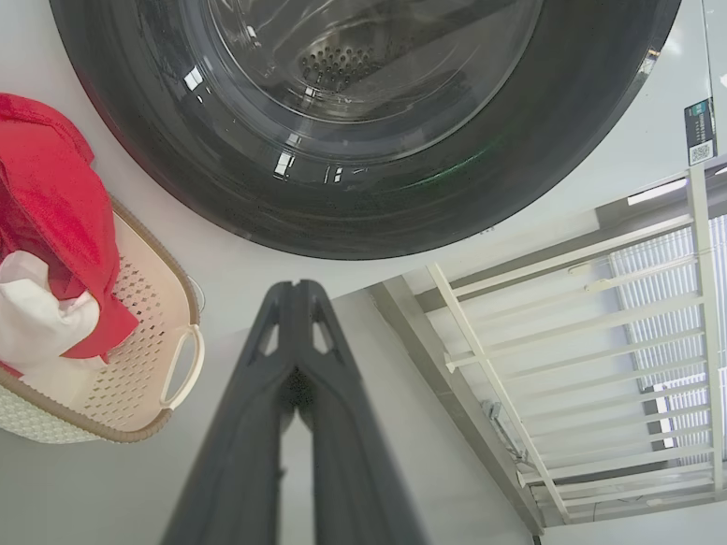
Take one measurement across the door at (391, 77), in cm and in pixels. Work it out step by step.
Actual size ≈ 47.8 cm
Edges: (78, 77), (647, 77)
Apparent size = 647 - 78 = 569 px
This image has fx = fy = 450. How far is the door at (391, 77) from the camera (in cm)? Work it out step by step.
Distance = focal length · actual size / apparent size = 450 · 47.8 / 569 = 37.8 cm
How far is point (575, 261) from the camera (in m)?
1.635
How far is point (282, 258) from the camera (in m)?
0.564
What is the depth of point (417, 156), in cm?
44.0
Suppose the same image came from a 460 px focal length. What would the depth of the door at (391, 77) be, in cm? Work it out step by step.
Distance = focal length · actual size / apparent size = 460 · 47.8 / 569 = 38.6 cm
